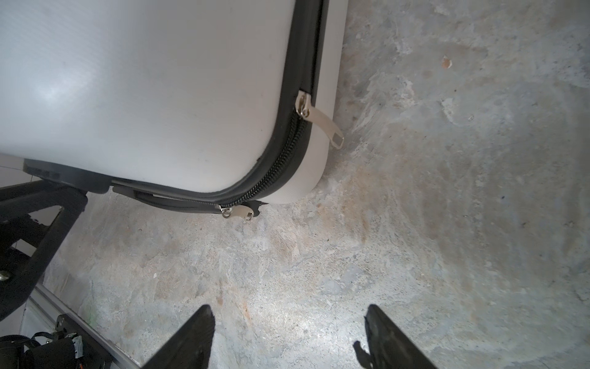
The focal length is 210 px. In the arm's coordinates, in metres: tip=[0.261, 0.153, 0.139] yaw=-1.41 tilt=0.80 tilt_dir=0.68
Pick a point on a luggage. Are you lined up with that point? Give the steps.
Luggage: pixel (173, 101)
Going straight down, the gripper lands at: (340, 276)
Error right in the picture ≈ -0.015 m
Error up in the picture ≈ 0.075 m
Picture right, in the arm's axes = (cos(yaw), sin(yaw)) = (cos(-1.41), sin(-1.41)) = (0.160, -0.987)
Picture up, in the arm's axes = (-sin(yaw), cos(yaw)) = (0.987, 0.160)
Move = error right × picture right + error up × picture up = -0.015 × (0.160, -0.987) + 0.075 × (0.987, 0.160) = (0.072, 0.027) m
New position = tip + move = (0.261, 0.153) + (0.072, 0.027) = (0.333, 0.180) m
Length of the move = √(0.072² + 0.027²) = 0.077 m
Lined up (within 0.02 m)? 0.077 ≥ 0.02, so no
